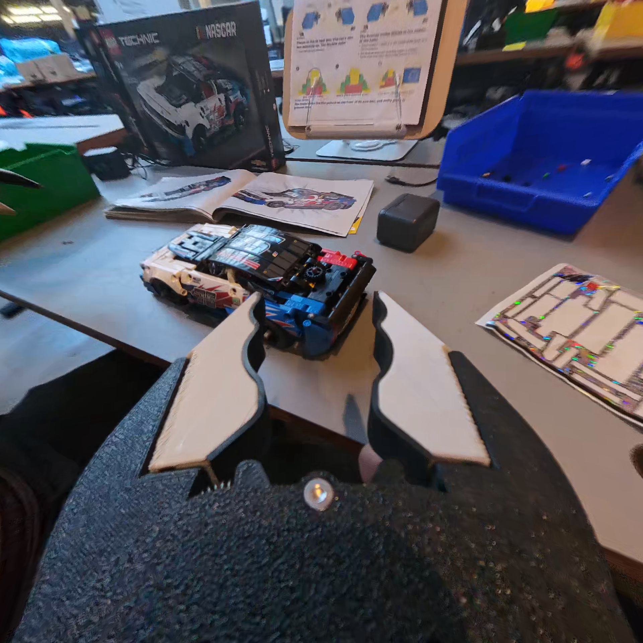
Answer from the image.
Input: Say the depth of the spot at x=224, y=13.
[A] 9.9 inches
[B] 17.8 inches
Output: B
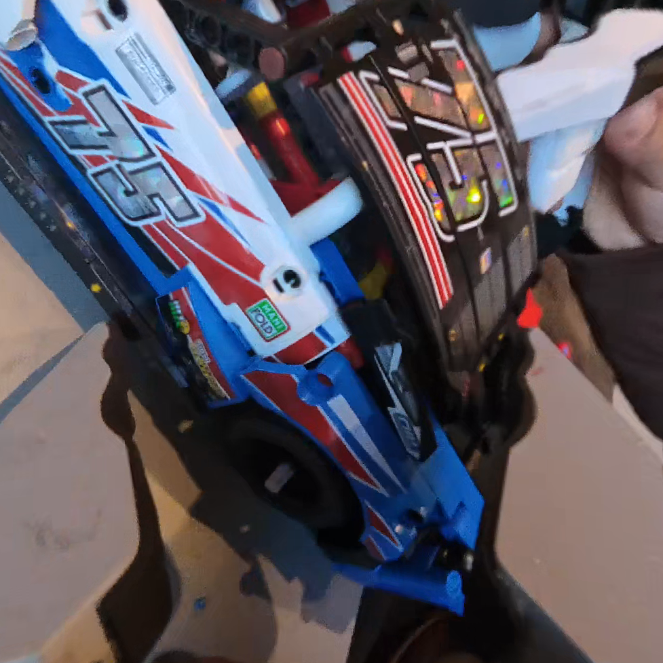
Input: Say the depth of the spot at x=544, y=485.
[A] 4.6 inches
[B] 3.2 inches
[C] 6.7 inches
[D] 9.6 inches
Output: B
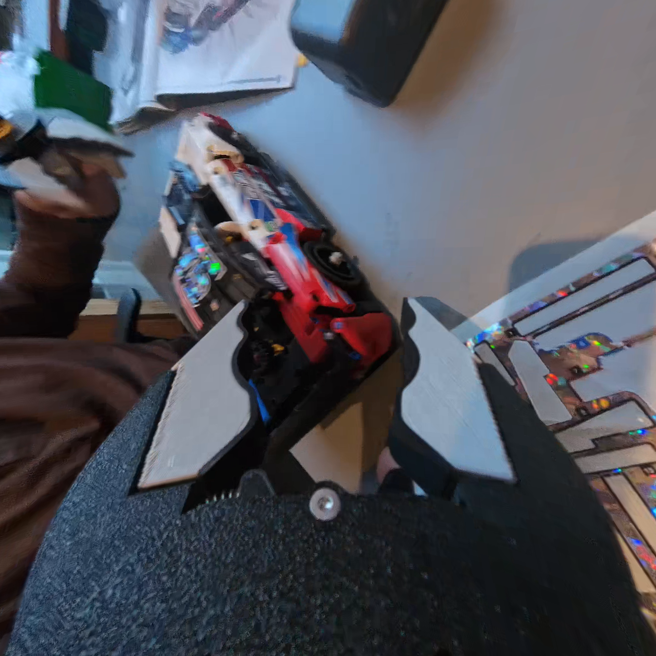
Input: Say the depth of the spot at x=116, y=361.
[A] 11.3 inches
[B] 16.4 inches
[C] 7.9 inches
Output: B
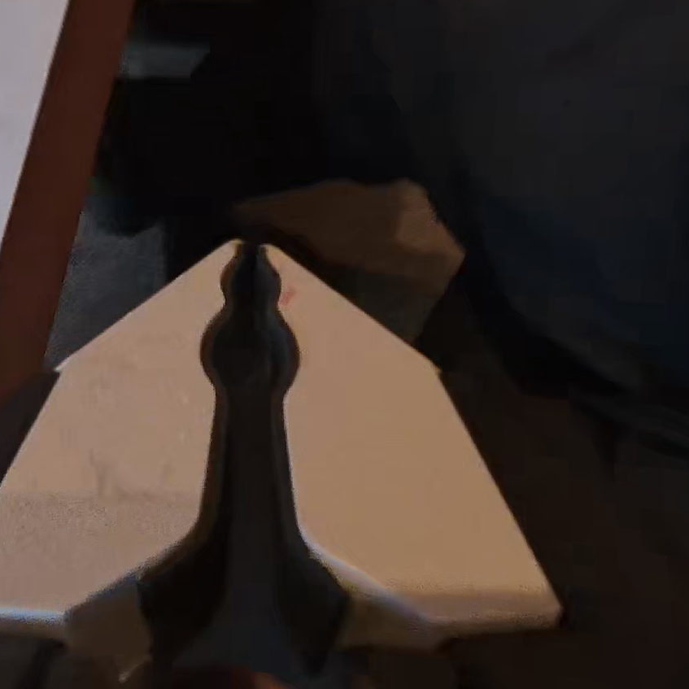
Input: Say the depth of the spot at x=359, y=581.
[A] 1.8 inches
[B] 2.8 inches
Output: B
